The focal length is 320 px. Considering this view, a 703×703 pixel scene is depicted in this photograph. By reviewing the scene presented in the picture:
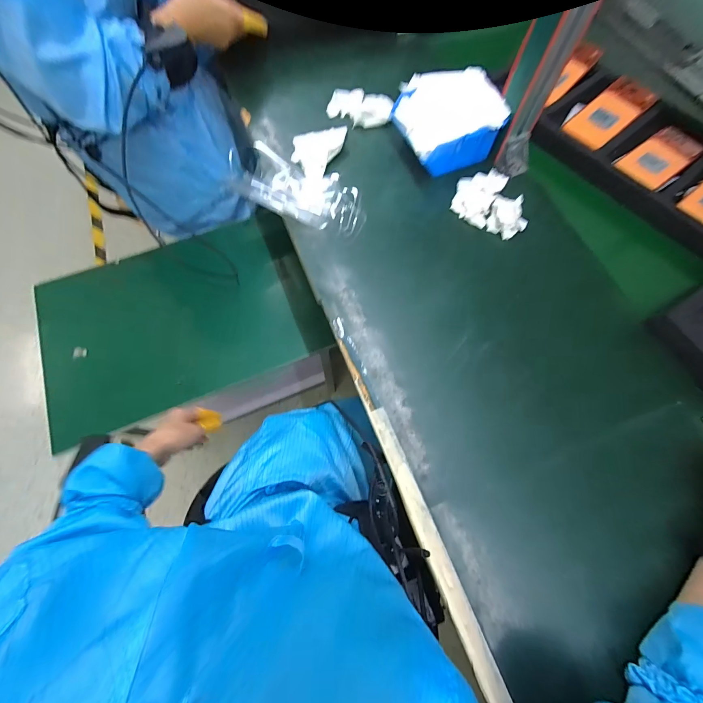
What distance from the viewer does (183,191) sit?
69.1cm

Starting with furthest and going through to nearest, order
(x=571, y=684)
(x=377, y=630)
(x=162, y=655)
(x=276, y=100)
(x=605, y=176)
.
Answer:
(x=276, y=100), (x=605, y=176), (x=571, y=684), (x=377, y=630), (x=162, y=655)

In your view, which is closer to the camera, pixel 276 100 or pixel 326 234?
pixel 326 234

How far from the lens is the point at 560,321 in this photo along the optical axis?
0.419m

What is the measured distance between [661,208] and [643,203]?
2.3 cm

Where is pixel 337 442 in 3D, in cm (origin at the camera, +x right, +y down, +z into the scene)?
(-2.1, 13.9, 49.3)

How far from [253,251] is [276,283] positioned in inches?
3.75

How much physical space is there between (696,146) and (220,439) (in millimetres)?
1301

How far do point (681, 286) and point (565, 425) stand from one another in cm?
23.4

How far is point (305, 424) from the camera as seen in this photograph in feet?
1.567

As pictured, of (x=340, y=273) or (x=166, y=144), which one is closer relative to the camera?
(x=340, y=273)

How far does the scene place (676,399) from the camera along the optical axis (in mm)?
378

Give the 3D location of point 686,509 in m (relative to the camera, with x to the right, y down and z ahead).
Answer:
(0.348, 0.164, 0.333)

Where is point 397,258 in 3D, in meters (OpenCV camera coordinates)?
(0.067, -0.137, 0.470)

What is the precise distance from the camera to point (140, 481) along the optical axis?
0.377m

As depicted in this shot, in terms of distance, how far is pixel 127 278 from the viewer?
704 mm

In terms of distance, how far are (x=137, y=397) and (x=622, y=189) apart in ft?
2.978

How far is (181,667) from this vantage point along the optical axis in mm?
156

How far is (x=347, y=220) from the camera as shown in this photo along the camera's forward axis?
483 mm

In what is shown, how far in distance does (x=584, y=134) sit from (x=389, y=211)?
13.71 inches

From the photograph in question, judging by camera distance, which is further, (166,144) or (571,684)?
(166,144)

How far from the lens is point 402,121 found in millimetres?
477

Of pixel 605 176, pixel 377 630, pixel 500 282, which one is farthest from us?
pixel 605 176
